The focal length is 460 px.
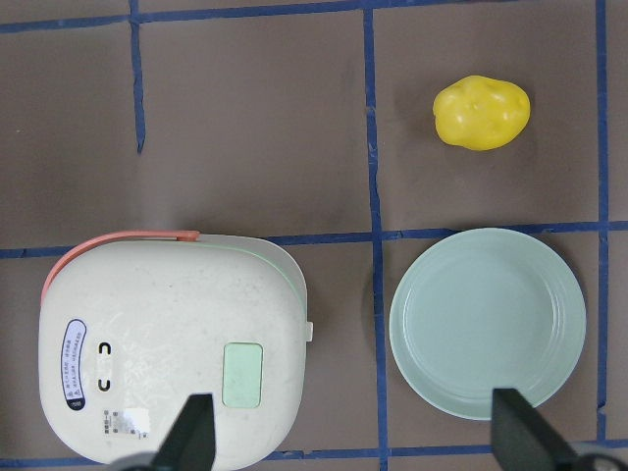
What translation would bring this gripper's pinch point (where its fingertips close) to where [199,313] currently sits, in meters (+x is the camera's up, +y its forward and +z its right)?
(0.005, 0.147, -0.090)

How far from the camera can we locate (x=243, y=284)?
309mm

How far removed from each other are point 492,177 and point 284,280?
271 mm

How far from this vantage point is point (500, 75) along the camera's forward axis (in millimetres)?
468

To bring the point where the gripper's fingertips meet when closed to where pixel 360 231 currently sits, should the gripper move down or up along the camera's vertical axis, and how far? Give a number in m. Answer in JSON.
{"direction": "up", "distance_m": 0.062}

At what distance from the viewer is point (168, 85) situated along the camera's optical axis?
0.479 metres

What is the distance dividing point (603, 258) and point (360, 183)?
267mm

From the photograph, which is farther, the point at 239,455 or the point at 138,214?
the point at 138,214

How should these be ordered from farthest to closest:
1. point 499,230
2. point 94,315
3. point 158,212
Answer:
point 158,212 → point 499,230 → point 94,315

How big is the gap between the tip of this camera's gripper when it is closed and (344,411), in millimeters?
364

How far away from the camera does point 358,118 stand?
18.72 inches

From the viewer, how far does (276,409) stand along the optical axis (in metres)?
0.314

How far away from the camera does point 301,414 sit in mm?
500

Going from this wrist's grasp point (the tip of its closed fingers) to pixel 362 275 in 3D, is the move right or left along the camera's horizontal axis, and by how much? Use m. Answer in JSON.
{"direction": "right", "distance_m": 0.038}

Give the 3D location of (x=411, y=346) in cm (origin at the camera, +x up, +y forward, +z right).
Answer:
(-11.6, 47.6, 10.0)

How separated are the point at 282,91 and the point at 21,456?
50.4 cm

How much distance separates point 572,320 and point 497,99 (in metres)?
0.239

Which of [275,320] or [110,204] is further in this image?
[110,204]

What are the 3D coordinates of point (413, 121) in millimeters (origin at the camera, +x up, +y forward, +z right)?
(119, 474, 101)

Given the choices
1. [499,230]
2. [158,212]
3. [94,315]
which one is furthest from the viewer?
[158,212]

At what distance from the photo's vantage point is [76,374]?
0.309 meters

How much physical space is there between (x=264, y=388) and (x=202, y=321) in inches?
2.44

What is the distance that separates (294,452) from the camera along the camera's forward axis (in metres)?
0.503

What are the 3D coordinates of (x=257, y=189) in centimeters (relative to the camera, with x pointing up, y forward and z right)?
(4.8, 48.4, -6.2)

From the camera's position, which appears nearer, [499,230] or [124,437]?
[124,437]

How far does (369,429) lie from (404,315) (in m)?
0.136

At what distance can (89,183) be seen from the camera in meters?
0.490
